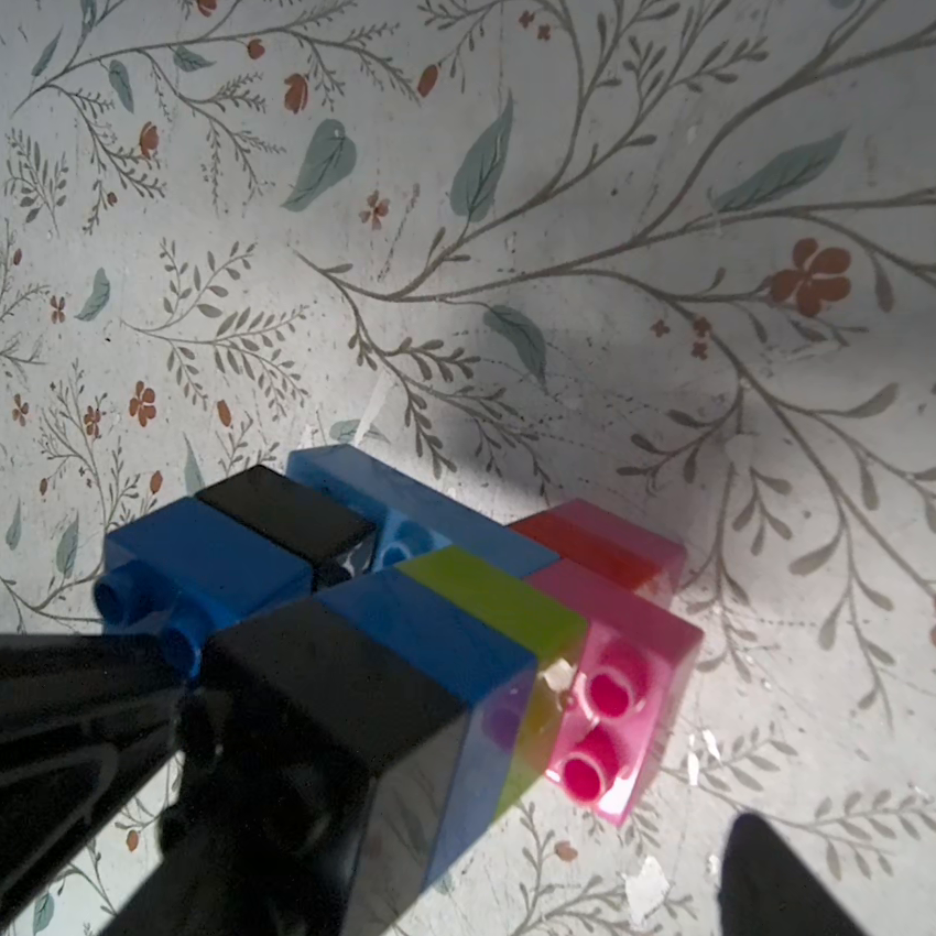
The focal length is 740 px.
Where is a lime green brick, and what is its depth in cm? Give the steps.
Position in the image: (520, 611)
Edges: (432, 553), (577, 652)
Span in the image = √((577 - 432)² + (652 - 553)²) = 176 px
Actual span ≈ 2.9 cm
Depth = focal length × actual span / span in the image = 740 × 2.9 / 176 = 12.2 cm
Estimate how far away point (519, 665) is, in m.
0.110
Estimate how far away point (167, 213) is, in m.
0.273
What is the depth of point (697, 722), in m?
0.182
